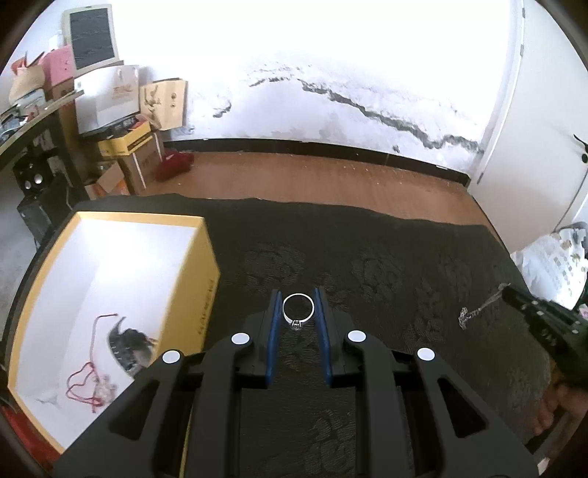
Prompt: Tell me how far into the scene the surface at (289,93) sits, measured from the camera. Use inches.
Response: 47.0

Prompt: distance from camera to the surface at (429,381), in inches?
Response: 2.0

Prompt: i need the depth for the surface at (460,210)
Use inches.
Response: 50.0

